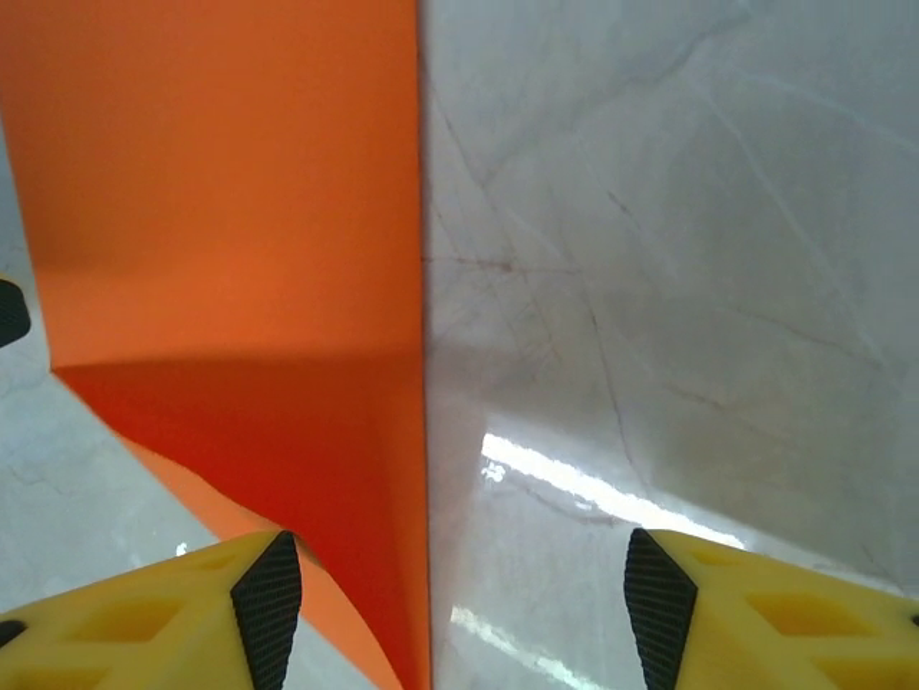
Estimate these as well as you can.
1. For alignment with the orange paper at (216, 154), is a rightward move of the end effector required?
no
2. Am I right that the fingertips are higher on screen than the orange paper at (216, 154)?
no
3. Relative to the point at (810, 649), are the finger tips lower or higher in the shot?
higher
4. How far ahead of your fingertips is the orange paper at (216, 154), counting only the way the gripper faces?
6.6 centimeters
